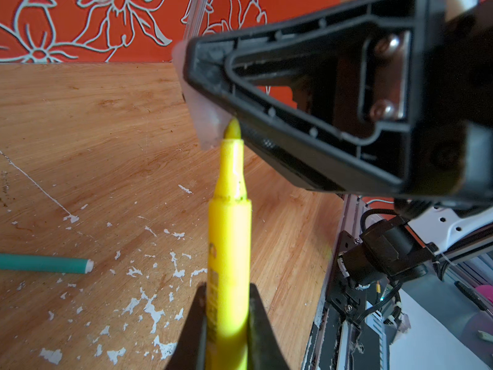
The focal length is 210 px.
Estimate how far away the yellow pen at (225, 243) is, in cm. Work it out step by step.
Real size ≈ 1.4 cm
Edge pixels: (208, 243), (250, 244)
Size in the image = √((250 − 208)² + (244 − 243)²) = 42 px
Distance from the camera = focal length × real size / size in the image = 210 × 1.4 / 42 = 7.0 cm
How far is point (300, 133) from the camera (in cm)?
7.0
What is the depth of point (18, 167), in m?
0.292
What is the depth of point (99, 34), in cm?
53.6
